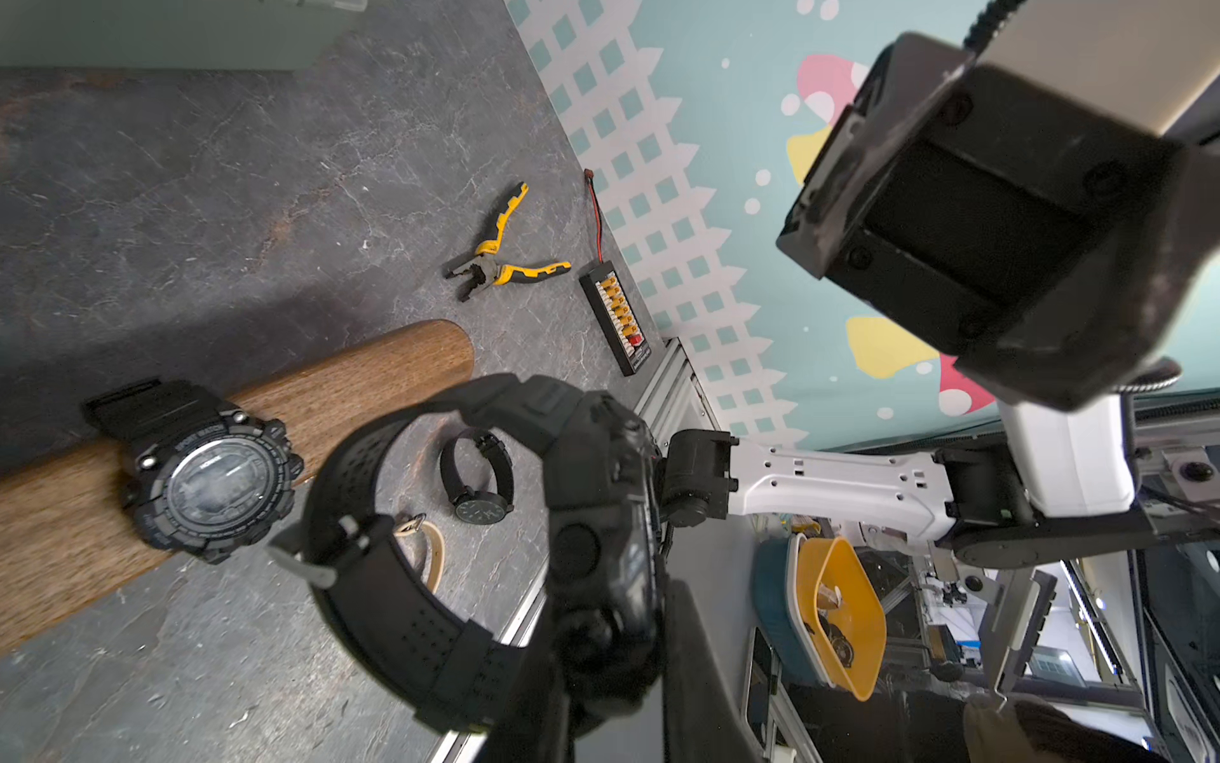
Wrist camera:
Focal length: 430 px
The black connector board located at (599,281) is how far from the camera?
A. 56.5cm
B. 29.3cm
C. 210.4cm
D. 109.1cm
A
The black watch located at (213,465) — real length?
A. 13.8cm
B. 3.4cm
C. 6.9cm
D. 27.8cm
C
